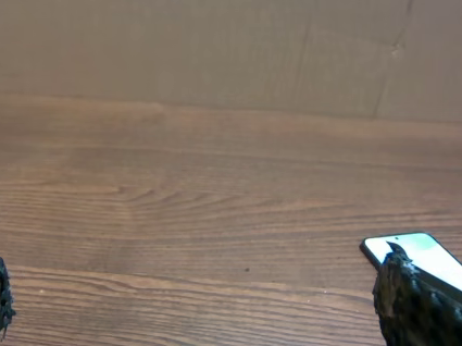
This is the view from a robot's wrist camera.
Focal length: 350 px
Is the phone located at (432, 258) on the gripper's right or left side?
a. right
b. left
a. right
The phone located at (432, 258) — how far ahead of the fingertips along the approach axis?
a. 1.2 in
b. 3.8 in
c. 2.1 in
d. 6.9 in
d. 6.9 in
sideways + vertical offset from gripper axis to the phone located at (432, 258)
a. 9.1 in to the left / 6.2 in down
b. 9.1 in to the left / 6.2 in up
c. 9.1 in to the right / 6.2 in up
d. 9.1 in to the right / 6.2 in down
d. 9.1 in to the right / 6.2 in down
